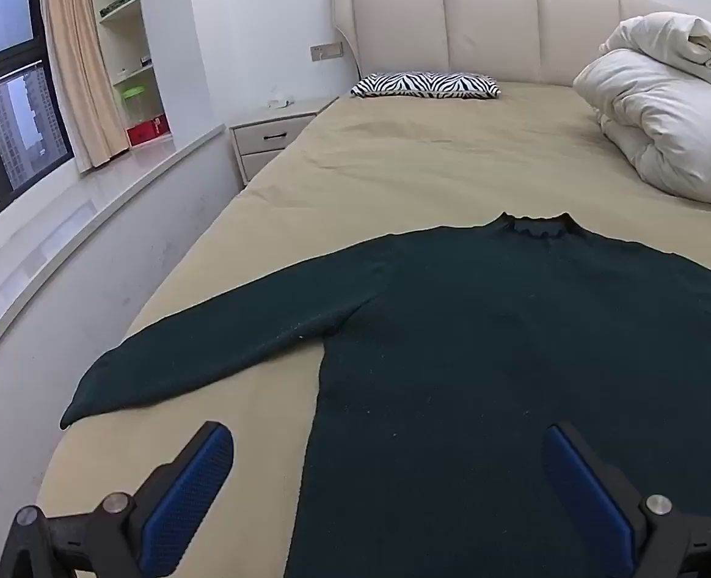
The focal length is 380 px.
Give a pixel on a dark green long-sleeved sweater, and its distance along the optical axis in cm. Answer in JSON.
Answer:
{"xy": [507, 356], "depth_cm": 28.9}

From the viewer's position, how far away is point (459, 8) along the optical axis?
1253mm

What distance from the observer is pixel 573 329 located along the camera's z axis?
0.30 m

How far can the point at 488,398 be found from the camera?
0.26 m

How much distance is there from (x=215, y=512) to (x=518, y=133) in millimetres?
948

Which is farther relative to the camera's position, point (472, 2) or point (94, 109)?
point (94, 109)

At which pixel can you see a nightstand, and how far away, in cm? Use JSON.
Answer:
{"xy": [275, 136], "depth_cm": 166.9}

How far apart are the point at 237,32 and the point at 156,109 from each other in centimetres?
90.7

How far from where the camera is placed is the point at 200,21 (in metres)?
1.58

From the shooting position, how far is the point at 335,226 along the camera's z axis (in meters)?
0.52

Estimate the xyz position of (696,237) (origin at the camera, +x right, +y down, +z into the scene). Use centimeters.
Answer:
(52.0, -9.2, 39.7)

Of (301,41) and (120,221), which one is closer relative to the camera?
(120,221)

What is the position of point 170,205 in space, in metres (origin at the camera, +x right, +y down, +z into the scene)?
(-0.767, -0.350, 1.394)

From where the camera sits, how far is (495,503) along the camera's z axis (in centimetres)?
20.0

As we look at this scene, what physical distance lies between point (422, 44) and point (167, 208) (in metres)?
1.29

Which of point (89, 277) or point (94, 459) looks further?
point (89, 277)

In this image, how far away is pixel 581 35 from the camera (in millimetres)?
1177

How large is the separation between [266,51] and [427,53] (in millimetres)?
938

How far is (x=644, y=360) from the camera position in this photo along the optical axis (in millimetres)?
257
